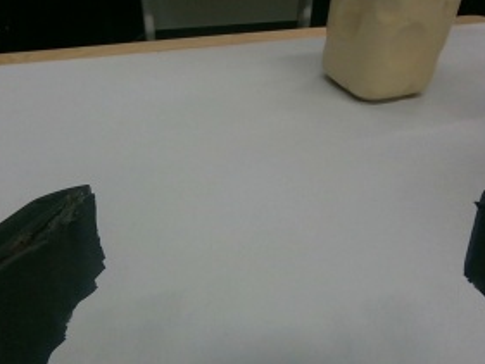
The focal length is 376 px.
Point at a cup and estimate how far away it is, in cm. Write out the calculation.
Position in the image: (389, 33)
Endpoints: (326, 41), (446, 41)
Apparent size = 446 - 326 = 120 px
Real size ≈ 9.8 cm
Distance = focal length × real size / apparent size = 376 × 9.8 / 120 = 30.7 cm
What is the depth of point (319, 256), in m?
0.19
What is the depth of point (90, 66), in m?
0.37
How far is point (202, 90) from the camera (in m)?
0.34
